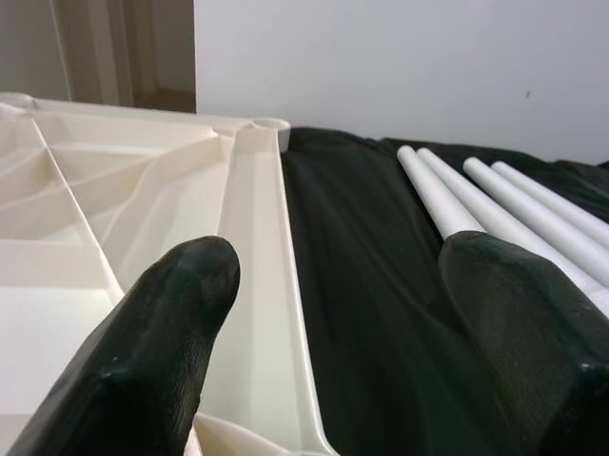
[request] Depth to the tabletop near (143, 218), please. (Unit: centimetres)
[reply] 30.1 cm
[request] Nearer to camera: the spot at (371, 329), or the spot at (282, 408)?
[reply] The spot at (282, 408)
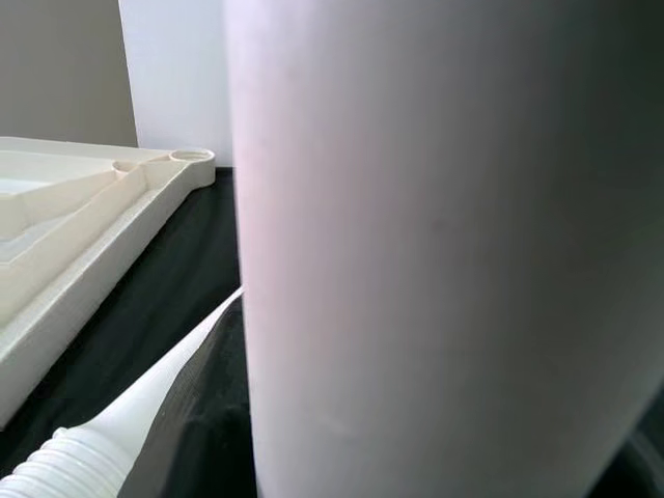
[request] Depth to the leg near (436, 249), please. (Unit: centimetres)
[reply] 4.8 cm
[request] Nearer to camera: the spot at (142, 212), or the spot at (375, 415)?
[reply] The spot at (375, 415)
